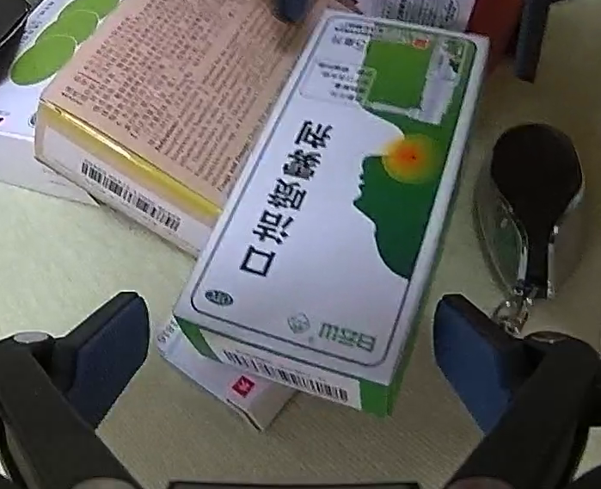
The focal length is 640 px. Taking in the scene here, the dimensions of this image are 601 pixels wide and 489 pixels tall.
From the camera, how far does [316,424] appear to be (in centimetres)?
19.8

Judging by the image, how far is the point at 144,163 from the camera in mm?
184

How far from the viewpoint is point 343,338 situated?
144 millimetres

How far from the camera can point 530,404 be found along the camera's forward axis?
0.08m

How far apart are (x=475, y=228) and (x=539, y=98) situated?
0.234 feet

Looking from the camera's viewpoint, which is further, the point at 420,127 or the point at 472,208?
the point at 472,208

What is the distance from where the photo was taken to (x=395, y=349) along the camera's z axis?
0.14m

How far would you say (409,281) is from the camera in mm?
148

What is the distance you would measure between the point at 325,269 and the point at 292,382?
0.03 meters

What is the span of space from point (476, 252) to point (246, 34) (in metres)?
0.11

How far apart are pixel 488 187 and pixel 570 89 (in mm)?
75

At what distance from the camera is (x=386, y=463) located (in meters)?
0.19

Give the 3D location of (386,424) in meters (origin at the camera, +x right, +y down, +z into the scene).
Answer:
(0.026, 0.056, 0.193)

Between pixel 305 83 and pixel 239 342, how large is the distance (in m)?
0.08

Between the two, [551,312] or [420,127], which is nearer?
[420,127]

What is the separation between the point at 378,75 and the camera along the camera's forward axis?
0.18 metres

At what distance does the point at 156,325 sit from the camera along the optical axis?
0.737 ft

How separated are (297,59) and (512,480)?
169mm

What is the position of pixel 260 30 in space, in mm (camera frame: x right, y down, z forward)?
(-14, -71, 209)

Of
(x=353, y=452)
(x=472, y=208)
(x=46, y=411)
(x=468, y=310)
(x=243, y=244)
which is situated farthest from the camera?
(x=472, y=208)

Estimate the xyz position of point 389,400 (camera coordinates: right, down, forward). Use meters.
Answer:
(0.021, 0.037, 0.149)

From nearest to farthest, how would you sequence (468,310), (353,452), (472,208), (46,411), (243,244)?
(46,411)
(468,310)
(243,244)
(353,452)
(472,208)

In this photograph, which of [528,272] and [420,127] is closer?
[420,127]
